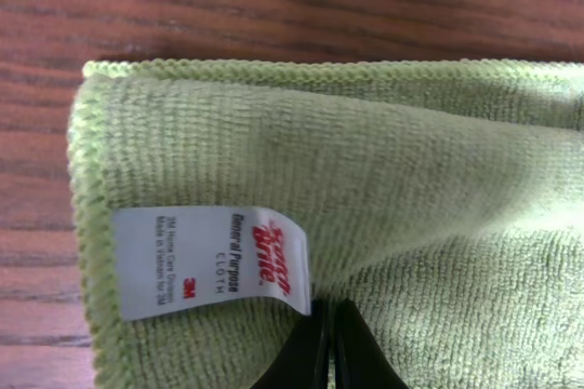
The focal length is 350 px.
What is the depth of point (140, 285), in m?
0.081
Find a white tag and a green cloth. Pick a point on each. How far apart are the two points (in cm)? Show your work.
White tag: pixel (202, 255), depth ≈ 8.3 cm
Green cloth: pixel (467, 174), depth ≈ 8.6 cm
Difference across the image ≈ 6.7 cm
Depth difference = 8.6 - 8.3 = 0.3 cm
Distance = √(difference across the image² + depth difference²) = √(6.7² + 0.3²) = 6.7 cm
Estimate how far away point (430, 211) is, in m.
0.087
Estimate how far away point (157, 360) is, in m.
0.084
